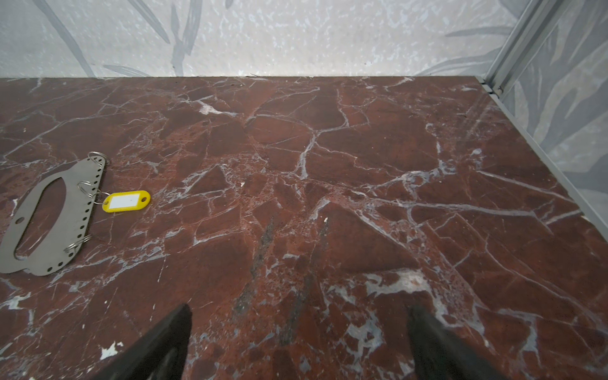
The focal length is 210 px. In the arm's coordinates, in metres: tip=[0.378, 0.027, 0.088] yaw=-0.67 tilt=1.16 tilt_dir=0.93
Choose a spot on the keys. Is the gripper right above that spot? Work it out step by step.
Keys: pixel (73, 223)
Going straight down, the gripper lands at: (300, 341)
Gap right in the picture ≈ -0.238 m
Gap up in the picture ≈ 0.100 m
Picture right, in the arm's axes = (cos(yaw), sin(yaw)) = (cos(-0.67), sin(-0.67)) = (0.784, -0.621)
Picture up, in the arm's axes = (-sin(yaw), cos(yaw)) = (0.621, 0.784)
Move = gap right × picture right + gap up × picture up = -0.238 × (0.784, -0.621) + 0.100 × (0.621, 0.784) = (-0.124, 0.226) m
Goal = tip + move = (0.378, 0.027) + (-0.124, 0.226) = (0.254, 0.253) m
Distance to move = √((-0.124)² + 0.226²) = 0.258 m
Lined up (within 0.02 m)? 0.258 ≥ 0.02, so no
